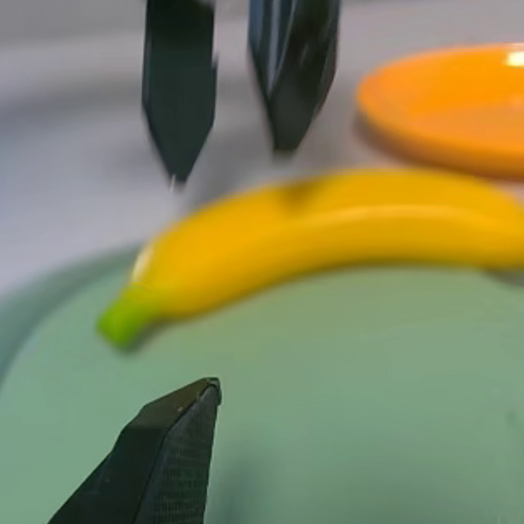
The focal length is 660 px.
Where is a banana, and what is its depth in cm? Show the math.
Position in the image: (261, 237)
Edges: (130, 278), (520, 203)
Span in the image = √((520 − 130)² + (278 − 203)²) = 397 px
Physical span ≈ 13.9 cm
Distance = focal length × physical span ÷ span in the image = 660 × 13.9 ÷ 397 = 23.1 cm
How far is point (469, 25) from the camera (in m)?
0.58
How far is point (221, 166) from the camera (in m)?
0.35
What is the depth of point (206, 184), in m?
0.33
